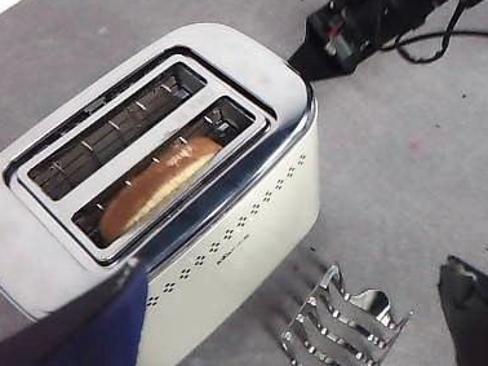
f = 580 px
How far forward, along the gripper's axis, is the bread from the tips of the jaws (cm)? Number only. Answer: 26.7
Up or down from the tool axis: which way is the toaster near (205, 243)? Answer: down
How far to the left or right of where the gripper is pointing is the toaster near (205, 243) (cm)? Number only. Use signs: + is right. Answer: -6.0
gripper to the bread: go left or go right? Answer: left
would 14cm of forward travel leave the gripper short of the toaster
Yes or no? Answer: yes
